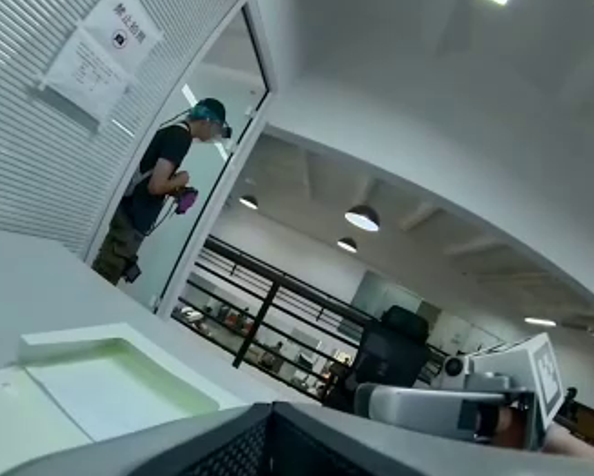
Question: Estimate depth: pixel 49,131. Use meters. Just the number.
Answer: 0.73

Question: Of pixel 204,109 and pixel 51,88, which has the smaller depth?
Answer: pixel 51,88

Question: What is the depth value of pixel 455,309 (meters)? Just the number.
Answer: 4.19

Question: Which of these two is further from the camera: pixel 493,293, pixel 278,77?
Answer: pixel 493,293

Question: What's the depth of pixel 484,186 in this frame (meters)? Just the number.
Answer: 2.19

